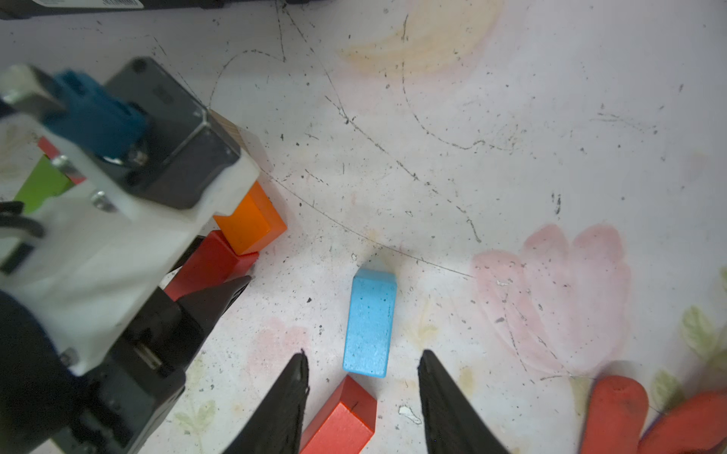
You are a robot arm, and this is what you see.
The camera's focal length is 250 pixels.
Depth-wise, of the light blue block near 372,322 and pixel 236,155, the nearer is pixel 236,155.
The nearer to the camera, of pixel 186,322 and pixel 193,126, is pixel 193,126.
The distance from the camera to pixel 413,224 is 18.9 cm.
